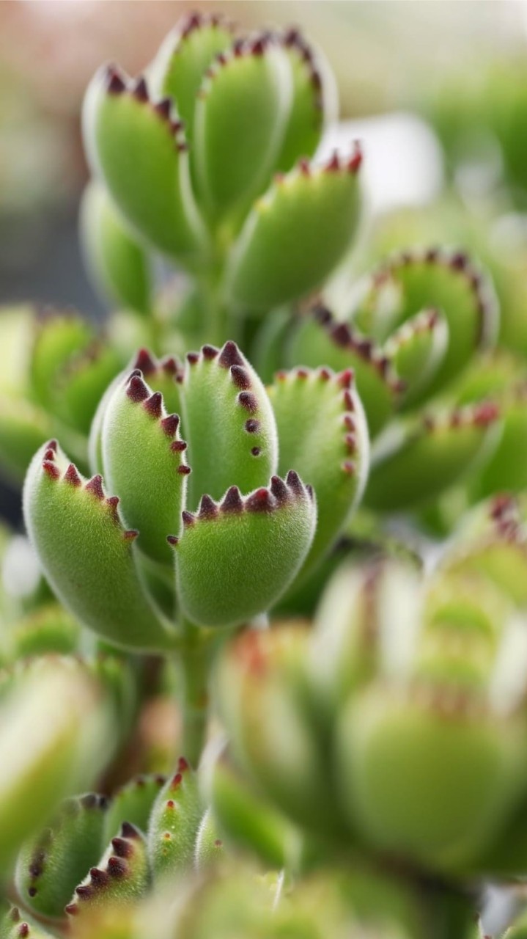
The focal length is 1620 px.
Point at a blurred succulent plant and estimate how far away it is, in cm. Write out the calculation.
Pixel: (218, 174)
Edge pixels: (207, 338), (229, 23)
Size in pixels = sqrt((229 - 207)^2 + (338 - 23)^2) = 316 px
Real size: about 6.5 cm
Depth = focal length * real size / size in pixels = 1620 * 6.5 / 316 = 33.3 cm
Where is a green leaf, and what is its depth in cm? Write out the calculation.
Pixel: (87, 552)
Edge pixels: (34, 456), (140, 648)
Size in pixels = sqrt((140 - 34)^2 + (648 - 456)^2) = 219 px
Real size: about 3.6 cm
Depth = focal length * real size / size in pixels = 1620 * 3.6 / 219 = 26.6 cm
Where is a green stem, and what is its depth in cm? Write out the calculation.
Pixel: (195, 687)
Edge pixels: (193, 764), (197, 627)
Size in pixels = sqrt((197 - 193)^2 + (764 - 627)^2) = 137 px
Real size: about 2.6 cm
Depth = focal length * real size / size in pixels = 1620 * 2.6 / 137 = 30.7 cm
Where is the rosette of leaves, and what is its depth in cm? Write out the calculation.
Pixel: (198, 499)
Edge pixels: (63, 601), (352, 384)
Size in pixels = sqrt((352 - 63)^2 + (601 - 384)^2) = 361 px
Real size: about 6.1 cm
Depth = focal length * real size / size in pixels = 1620 * 6.1 / 361 = 27.4 cm
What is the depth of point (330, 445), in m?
0.282
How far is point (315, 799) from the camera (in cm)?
21.8
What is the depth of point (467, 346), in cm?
35.6
